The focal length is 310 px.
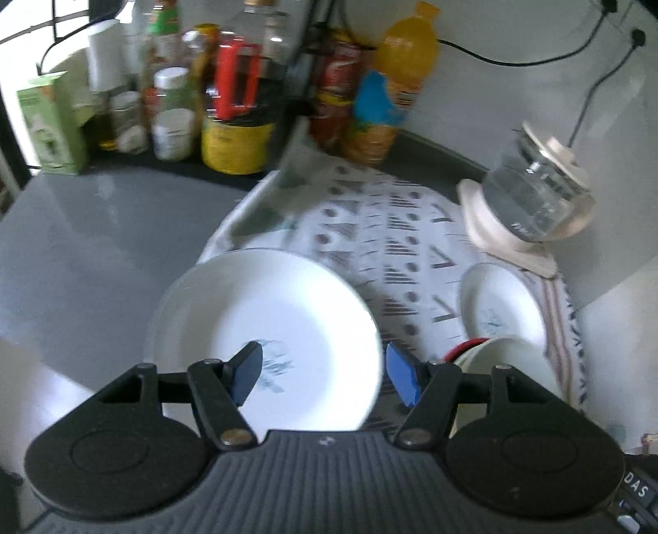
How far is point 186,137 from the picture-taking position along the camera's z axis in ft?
1.143

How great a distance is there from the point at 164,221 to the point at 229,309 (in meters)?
0.146

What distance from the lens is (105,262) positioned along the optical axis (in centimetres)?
28.6

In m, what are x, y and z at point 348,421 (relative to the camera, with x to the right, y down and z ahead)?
(0.019, 0.123, 0.238)

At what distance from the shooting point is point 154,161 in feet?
1.168

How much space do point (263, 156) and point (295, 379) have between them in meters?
0.258

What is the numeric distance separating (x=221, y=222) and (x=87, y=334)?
8.02 inches

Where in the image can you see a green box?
(49, 123)

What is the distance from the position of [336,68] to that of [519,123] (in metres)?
0.330

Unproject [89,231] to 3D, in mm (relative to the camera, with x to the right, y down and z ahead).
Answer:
(-294, -54, 296)

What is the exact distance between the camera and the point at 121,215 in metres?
0.319

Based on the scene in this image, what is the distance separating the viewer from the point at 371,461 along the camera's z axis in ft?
0.169

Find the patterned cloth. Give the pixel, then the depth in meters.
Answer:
(403, 230), 0.416 meters

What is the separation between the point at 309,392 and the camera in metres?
0.269

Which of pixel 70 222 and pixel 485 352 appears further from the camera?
pixel 70 222

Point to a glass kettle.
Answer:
(535, 197)

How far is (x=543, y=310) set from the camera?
1.389ft

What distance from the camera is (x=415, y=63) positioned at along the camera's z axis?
12.23 inches

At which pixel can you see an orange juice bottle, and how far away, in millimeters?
[395, 82], 337 millimeters

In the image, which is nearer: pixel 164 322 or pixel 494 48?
pixel 164 322

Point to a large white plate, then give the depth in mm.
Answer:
(267,329), 292 mm

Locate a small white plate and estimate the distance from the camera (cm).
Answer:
[504,304], 39.2 cm

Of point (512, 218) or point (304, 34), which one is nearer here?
point (304, 34)
